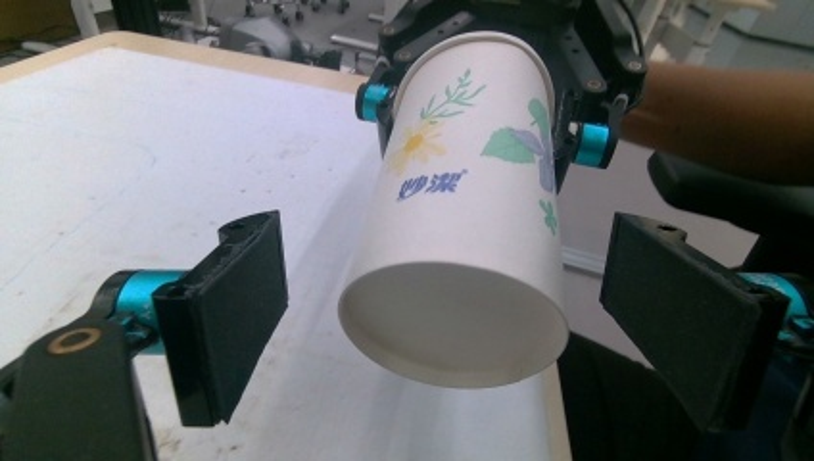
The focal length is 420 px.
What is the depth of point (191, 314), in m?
0.067
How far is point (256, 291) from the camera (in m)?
0.089
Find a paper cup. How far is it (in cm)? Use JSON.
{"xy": [450, 302], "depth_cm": 9.4}
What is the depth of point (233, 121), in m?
0.403
